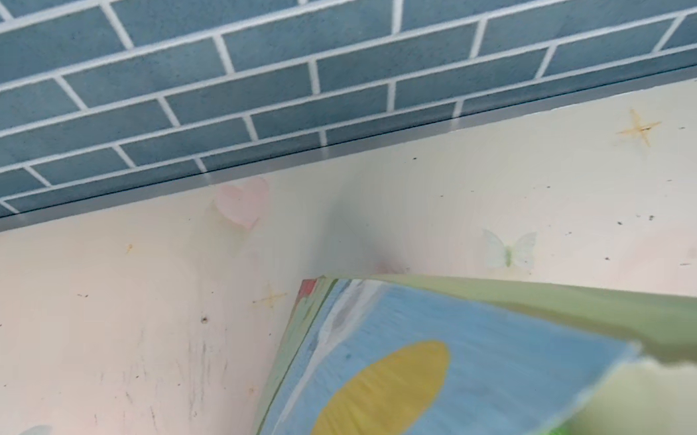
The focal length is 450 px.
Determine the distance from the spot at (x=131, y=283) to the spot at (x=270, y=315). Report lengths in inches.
5 in.

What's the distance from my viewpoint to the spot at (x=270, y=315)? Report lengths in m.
0.37 m.

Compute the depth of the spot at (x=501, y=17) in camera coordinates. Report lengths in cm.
37 cm.

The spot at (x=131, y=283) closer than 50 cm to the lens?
Yes.

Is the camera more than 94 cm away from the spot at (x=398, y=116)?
No.

